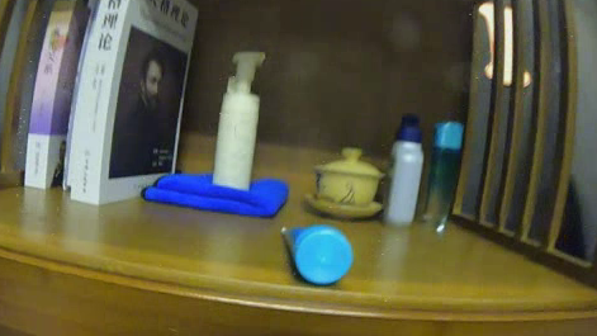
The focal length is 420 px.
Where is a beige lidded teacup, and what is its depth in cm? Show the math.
Pixel: (349, 181)
Opposite edges: (314, 183), (380, 183)
Span in pixels = 380 - 314 = 66 px
Physical span ≈ 7.2 cm
Distance from the camera = focal length × physical span / span in pixels = 420 × 7.2 / 66 = 45.8 cm
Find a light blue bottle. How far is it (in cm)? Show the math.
Pixel: (318, 252)
Opposite edges: (289, 262), (352, 247)
Span in pixels = √((352 - 289)² + (262 - 247)²) = 65 px
Physical span ≈ 3.6 cm
Distance from the camera = focal length × physical span / span in pixels = 420 × 3.6 / 65 = 23.3 cm
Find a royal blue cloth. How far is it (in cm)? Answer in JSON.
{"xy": [216, 195], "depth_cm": 41.6}
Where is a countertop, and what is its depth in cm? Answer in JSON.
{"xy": [159, 235], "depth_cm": 29.0}
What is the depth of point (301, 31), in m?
0.543
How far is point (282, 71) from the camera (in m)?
0.553
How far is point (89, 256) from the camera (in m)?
0.223
